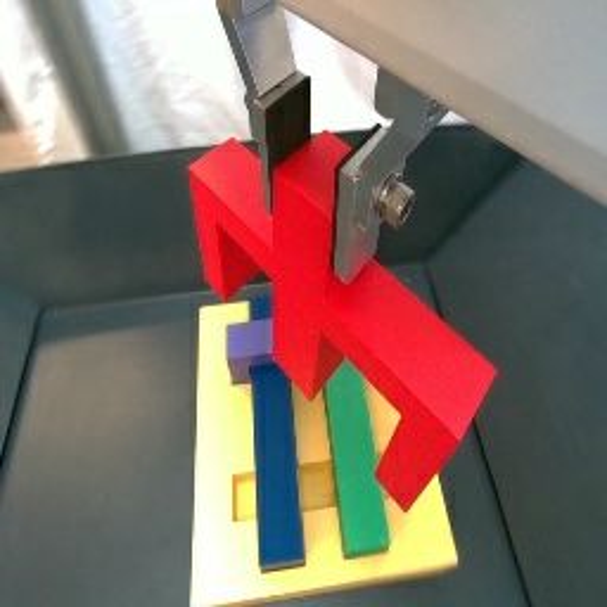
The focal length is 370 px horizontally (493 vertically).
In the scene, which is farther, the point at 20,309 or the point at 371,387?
the point at 20,309

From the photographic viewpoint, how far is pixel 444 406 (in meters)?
0.138

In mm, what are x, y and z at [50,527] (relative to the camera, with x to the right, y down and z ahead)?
(-255, 175, 380)

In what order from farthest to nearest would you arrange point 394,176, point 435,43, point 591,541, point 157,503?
point 157,503, point 591,541, point 394,176, point 435,43

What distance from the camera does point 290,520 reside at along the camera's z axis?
12.10 inches

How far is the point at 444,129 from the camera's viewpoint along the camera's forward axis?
0.420 m

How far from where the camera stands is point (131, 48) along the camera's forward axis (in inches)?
17.18

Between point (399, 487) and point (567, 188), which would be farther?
point (567, 188)

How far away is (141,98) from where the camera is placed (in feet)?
1.559

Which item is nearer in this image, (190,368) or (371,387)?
(371,387)

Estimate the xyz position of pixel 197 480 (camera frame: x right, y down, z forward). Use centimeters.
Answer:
(-9.3, 12.6, 34.9)

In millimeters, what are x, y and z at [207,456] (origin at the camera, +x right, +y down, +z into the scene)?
(-87, 112, 358)

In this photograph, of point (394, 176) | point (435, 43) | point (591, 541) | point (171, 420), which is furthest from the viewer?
point (171, 420)

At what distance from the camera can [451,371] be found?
0.146 metres

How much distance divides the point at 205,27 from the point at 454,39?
445mm

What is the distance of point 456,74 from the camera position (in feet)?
0.216

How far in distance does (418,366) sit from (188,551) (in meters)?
0.322

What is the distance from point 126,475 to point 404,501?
1.091 ft

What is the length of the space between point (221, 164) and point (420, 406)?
5.46 inches

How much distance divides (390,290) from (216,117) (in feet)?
1.355

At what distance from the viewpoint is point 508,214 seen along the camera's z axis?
1.449 ft

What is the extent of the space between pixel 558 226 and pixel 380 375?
1.176 feet

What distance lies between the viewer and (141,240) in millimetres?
449
